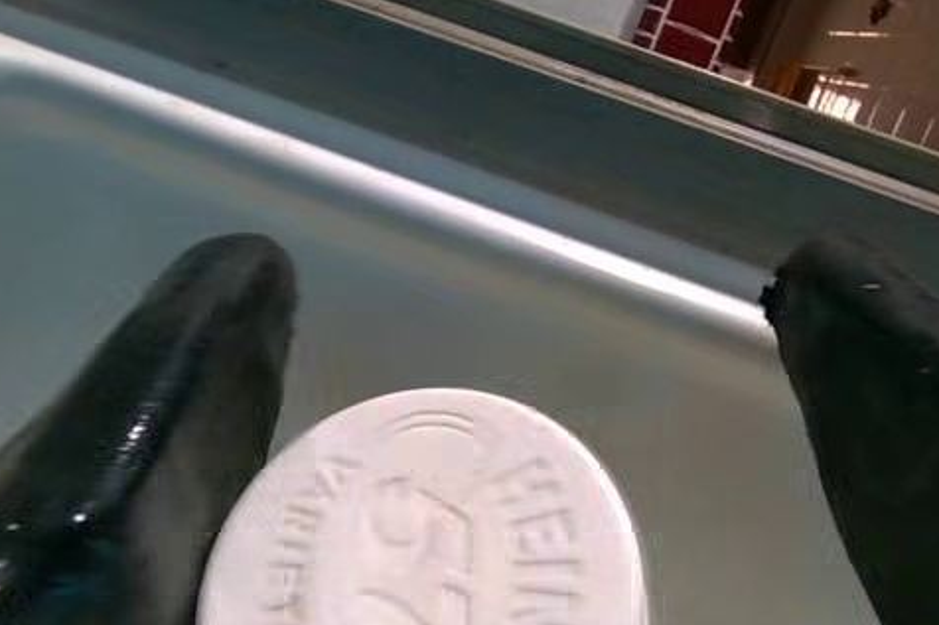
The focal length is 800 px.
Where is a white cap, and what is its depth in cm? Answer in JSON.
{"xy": [423, 562], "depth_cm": 6.7}
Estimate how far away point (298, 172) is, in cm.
14.8
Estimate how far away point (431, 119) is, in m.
0.157
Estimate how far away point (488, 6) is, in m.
0.162
